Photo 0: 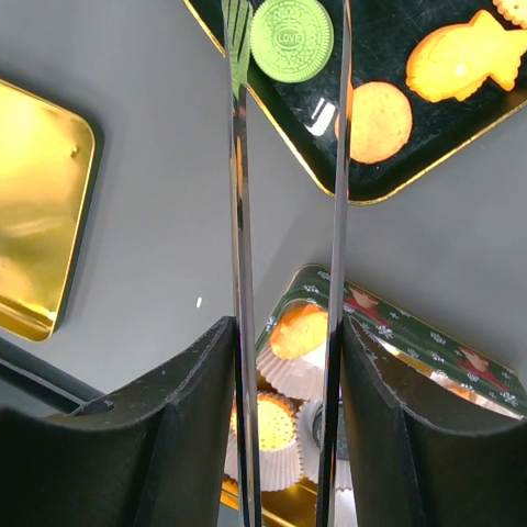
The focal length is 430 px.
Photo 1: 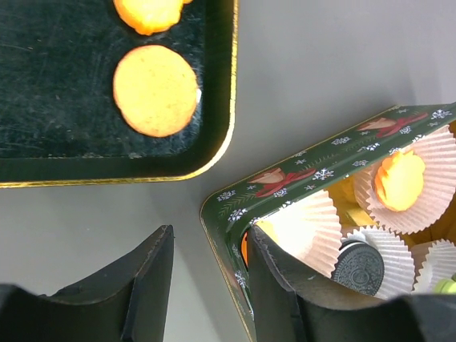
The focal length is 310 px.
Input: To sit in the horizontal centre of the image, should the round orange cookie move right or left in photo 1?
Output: right
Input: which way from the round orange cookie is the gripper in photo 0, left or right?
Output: left
